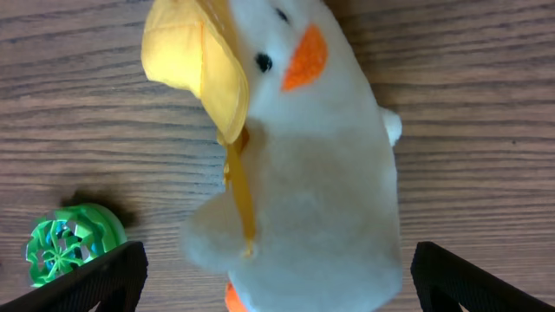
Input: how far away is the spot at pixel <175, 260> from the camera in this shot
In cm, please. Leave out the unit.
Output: 19.3
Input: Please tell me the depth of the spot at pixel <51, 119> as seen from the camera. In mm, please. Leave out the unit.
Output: 138
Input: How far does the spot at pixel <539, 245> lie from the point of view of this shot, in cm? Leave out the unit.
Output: 17.2
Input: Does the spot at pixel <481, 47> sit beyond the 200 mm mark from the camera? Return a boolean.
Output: False
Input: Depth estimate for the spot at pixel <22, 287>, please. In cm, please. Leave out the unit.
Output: 21.7
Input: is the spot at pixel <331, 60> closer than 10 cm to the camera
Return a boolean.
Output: True
